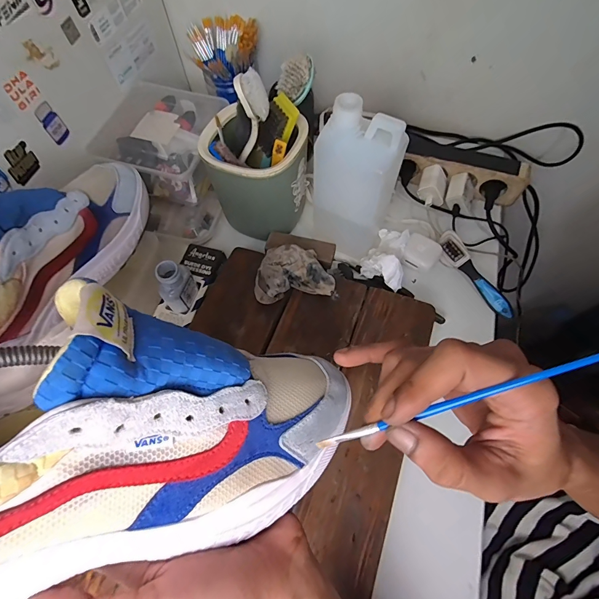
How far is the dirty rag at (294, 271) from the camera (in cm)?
43.6
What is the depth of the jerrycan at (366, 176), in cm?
42.6
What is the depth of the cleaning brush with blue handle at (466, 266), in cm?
47.9
